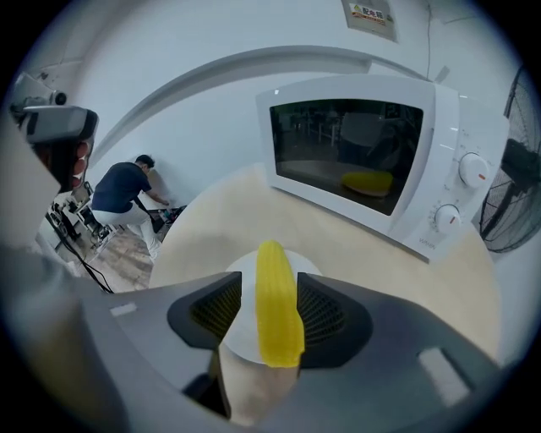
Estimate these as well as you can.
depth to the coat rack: Coat rack not found.
